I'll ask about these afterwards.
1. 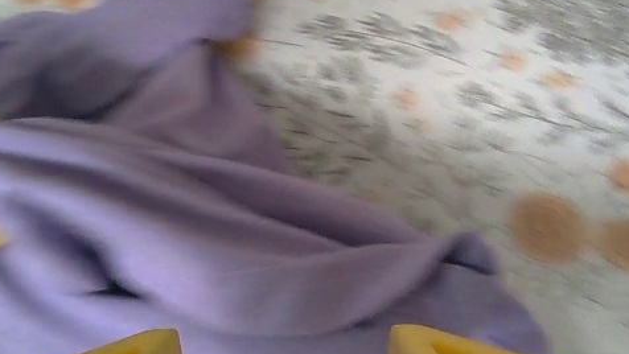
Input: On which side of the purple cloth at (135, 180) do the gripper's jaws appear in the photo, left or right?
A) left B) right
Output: B
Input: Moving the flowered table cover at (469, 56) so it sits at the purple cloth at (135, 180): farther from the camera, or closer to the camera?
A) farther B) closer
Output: B
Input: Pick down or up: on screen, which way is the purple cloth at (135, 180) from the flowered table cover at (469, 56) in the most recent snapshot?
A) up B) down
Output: B
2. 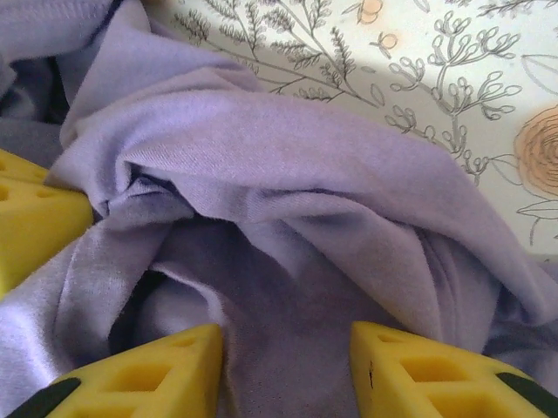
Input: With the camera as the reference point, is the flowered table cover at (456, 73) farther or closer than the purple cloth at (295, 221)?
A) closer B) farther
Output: B
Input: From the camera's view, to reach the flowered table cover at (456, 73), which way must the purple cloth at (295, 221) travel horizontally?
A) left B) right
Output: B
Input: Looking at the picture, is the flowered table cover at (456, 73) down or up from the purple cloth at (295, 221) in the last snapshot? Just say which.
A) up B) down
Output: A
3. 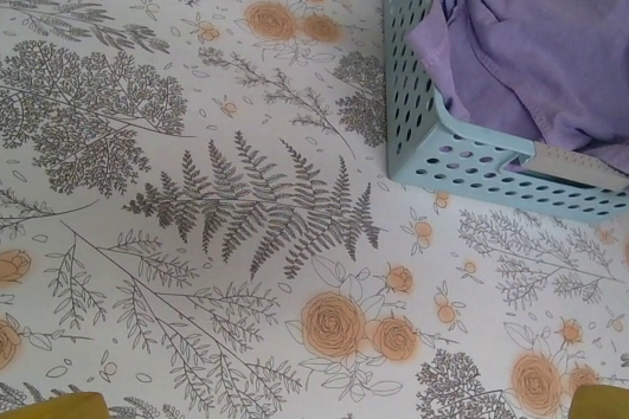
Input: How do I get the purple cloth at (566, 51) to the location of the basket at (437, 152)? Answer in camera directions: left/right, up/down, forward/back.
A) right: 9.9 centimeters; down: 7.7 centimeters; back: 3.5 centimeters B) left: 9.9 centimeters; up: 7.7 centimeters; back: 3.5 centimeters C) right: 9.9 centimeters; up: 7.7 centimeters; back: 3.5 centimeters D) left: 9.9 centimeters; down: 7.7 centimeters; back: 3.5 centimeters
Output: D
